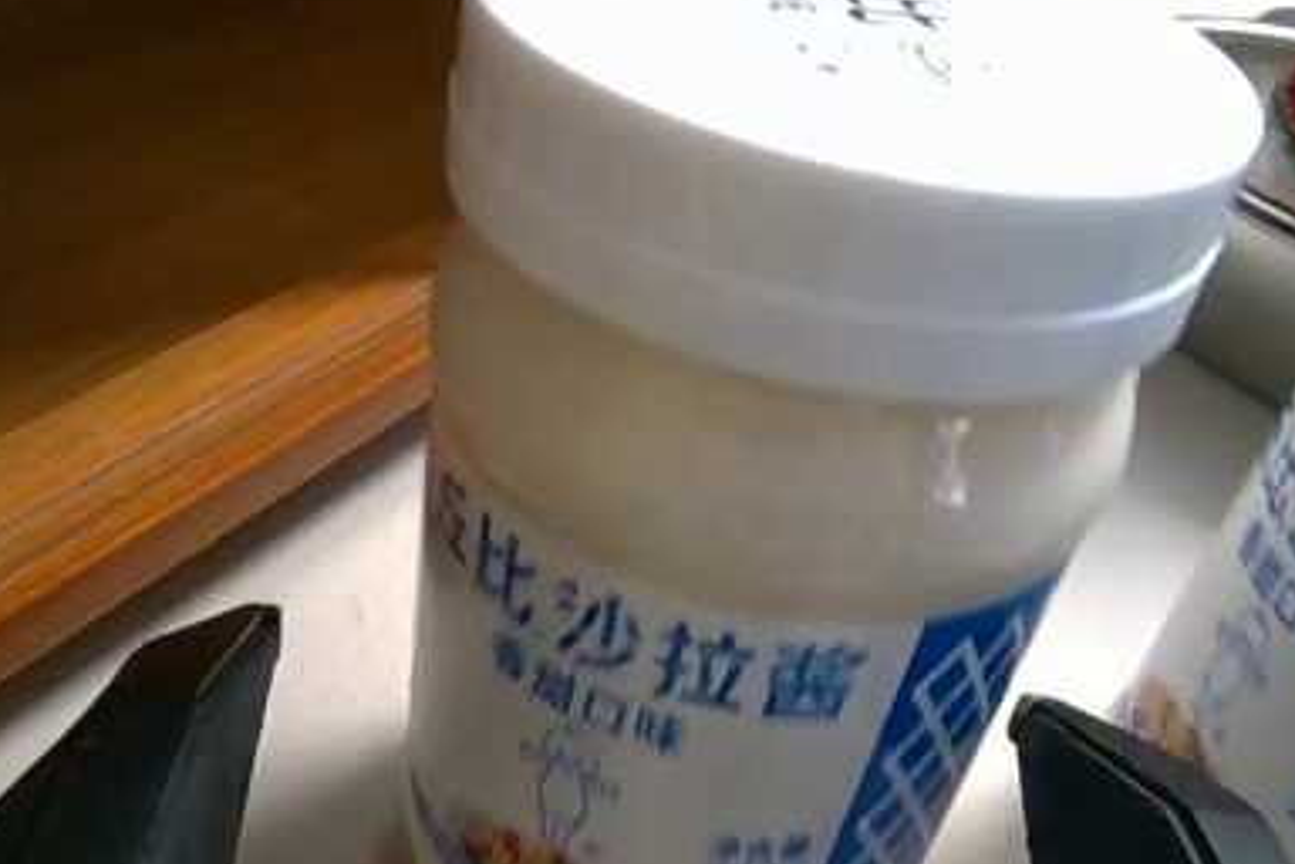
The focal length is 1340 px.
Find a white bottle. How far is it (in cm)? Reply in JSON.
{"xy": [848, 207], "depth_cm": 8.0}
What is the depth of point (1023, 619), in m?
0.109
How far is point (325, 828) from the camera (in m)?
0.148
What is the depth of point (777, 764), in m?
0.108
